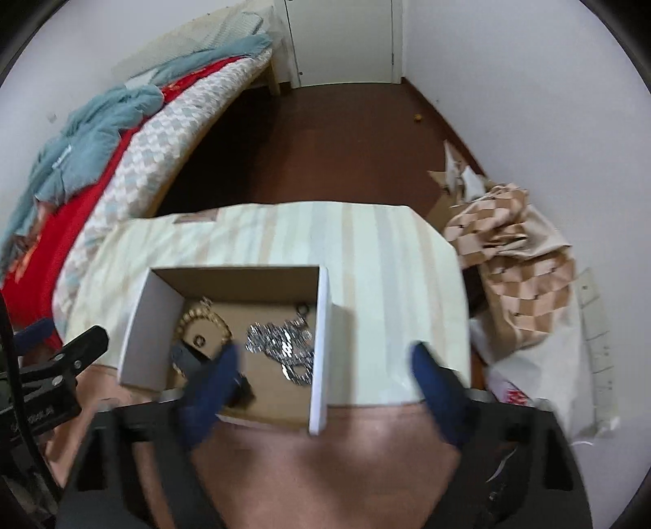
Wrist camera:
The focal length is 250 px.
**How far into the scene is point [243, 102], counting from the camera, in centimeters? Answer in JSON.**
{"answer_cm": 164.1}

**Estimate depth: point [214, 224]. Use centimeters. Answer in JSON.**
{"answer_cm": 31.8}

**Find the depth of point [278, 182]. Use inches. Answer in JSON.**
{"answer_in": 40.6}

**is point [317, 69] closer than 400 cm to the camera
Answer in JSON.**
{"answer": true}

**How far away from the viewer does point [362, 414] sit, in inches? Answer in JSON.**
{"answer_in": 7.6}

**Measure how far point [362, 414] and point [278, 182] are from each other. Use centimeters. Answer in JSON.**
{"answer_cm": 101.8}

